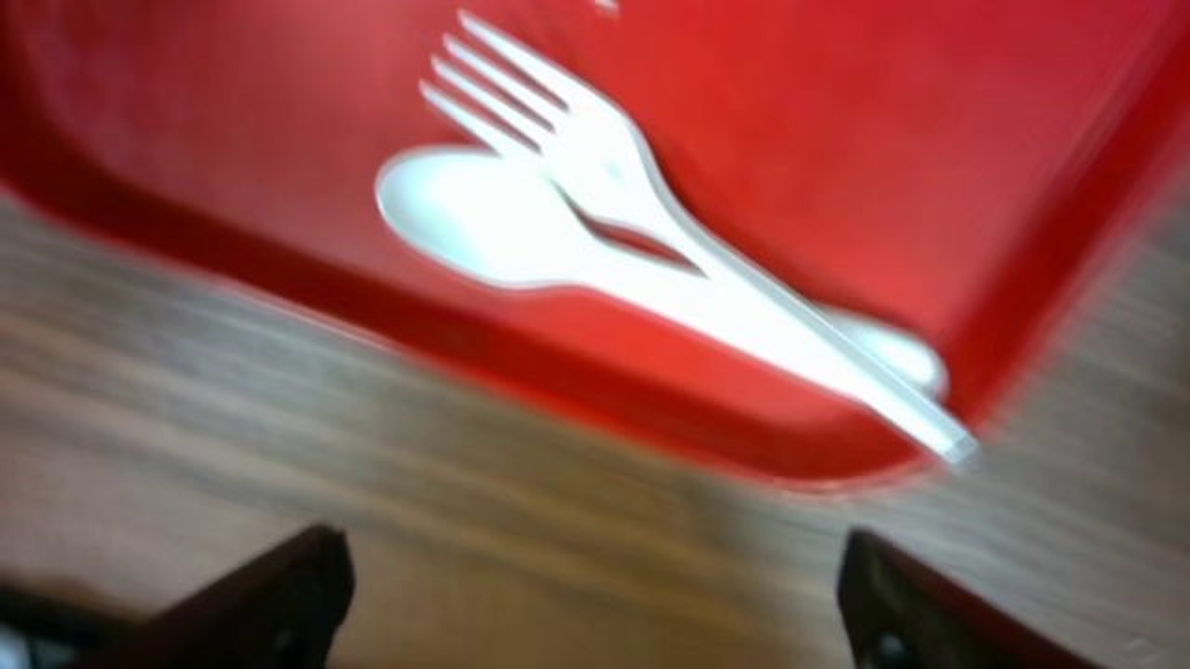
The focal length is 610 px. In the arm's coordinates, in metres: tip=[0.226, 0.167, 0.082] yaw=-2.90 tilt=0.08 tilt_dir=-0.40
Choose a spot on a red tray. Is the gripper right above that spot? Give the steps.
Red tray: at (923, 147)
Where the gripper would land: (611, 338)
Offset right in the image: about 0.078 m
Offset up in the image: about 0.056 m
Image right, in the arm's axes = (cos(yaw), sin(yaw)) = (cos(-2.90), sin(-2.90)) = (-0.971, -0.239)
Image up, in the arm's axes = (-sin(yaw), cos(yaw)) = (0.239, -0.971)
Move = offset right * image right + offset up * image up = 0.078 * (-0.971, -0.239) + 0.056 * (0.239, -0.971) = (-0.062, -0.073) m
New position = tip + move = (0.226, 0.167) + (-0.062, -0.073) = (0.164, 0.094) m
Distance to move = sqrt((-0.062)^2 + (-0.073)^2) = 0.096 m
Lined up (within 0.02 m)? 0.096 >= 0.02, so no
